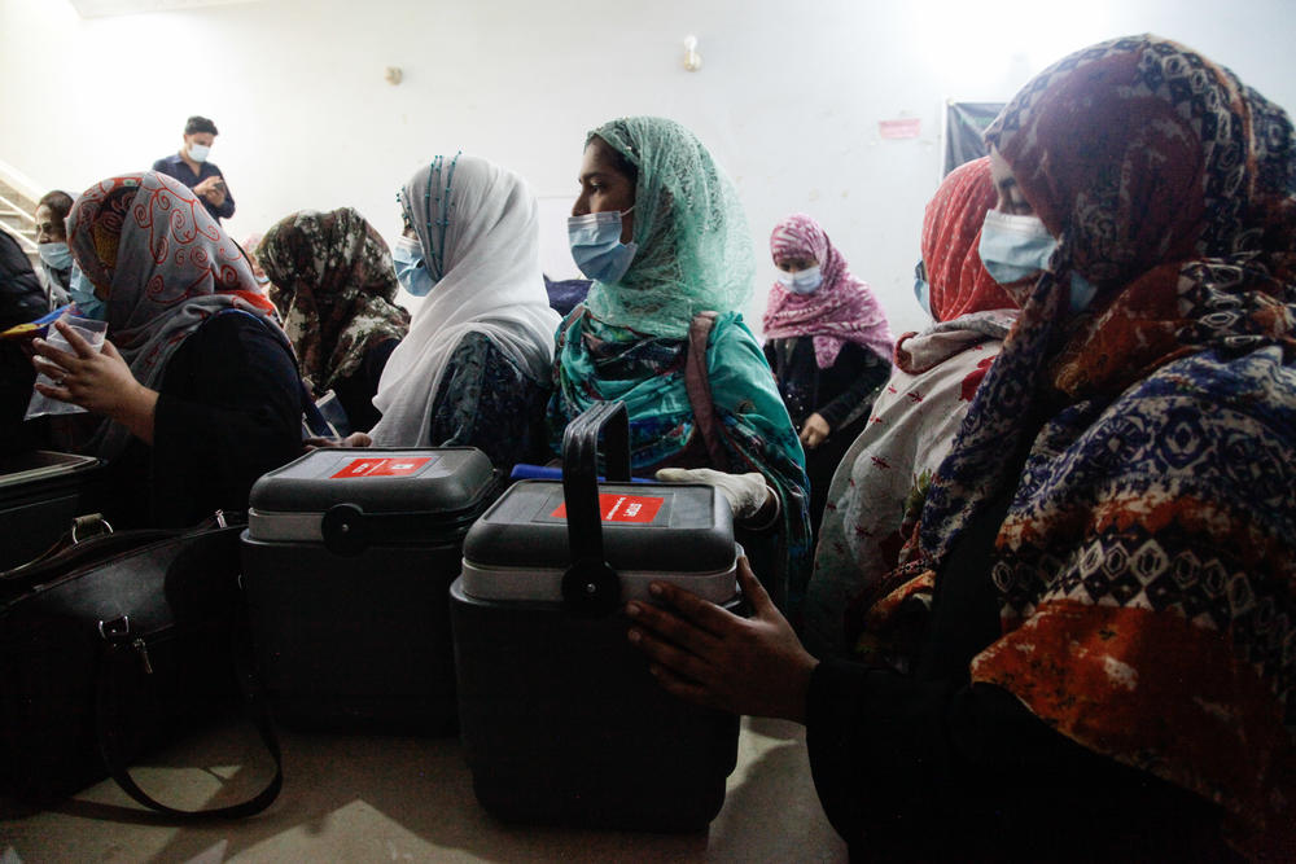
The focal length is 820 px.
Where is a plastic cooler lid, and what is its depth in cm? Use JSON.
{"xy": [625, 527], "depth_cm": 68.2}
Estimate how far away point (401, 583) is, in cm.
79.2
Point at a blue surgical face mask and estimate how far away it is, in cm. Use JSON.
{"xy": [1025, 254], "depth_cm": 80.5}
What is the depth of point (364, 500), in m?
0.783
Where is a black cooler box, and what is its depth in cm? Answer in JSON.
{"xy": [579, 652], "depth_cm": 68.1}
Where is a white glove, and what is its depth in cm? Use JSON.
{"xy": [727, 485], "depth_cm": 104.8}
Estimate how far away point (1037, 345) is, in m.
0.741
